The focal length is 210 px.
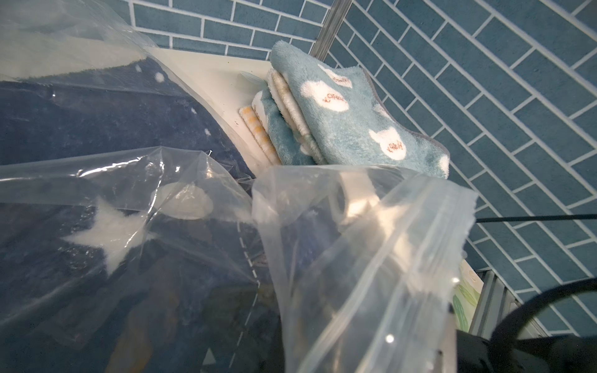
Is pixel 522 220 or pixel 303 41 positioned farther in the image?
pixel 303 41

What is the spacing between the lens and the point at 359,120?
29.7 cm

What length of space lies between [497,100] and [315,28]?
465mm

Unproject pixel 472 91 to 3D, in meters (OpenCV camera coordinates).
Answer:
(0.372, -0.207, 0.431)

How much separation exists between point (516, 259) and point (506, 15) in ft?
1.49

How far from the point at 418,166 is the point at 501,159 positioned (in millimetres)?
270

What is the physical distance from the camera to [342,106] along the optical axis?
0.963 ft

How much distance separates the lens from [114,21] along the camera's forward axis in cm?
34.6

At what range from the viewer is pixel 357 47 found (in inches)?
22.45

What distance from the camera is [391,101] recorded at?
1.811 feet

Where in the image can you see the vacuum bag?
[355, 257]

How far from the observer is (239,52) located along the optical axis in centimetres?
51.0

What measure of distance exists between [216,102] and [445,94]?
0.49m

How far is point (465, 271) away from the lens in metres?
0.46

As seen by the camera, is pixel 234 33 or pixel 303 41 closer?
pixel 234 33

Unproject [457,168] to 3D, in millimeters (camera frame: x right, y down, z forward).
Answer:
(387, -64, 489)

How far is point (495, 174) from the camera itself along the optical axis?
0.44m
